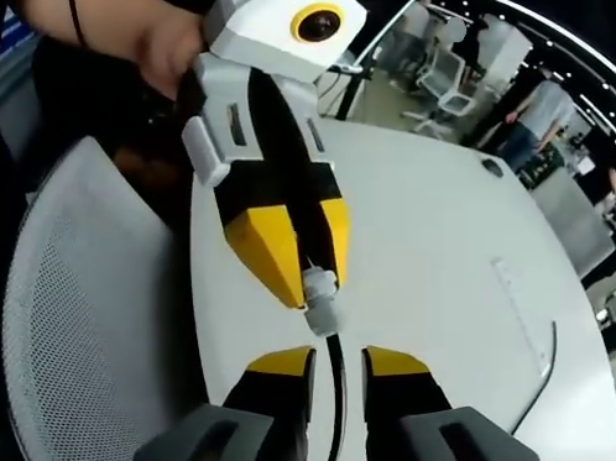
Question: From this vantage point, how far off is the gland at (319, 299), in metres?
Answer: 0.115

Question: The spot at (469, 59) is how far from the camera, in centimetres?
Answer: 222.6

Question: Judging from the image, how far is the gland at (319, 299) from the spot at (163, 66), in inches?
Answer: 6.7

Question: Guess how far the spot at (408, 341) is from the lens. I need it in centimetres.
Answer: 32.2

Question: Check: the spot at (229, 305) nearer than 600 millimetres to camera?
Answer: yes

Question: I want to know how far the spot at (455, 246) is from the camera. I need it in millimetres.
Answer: 465

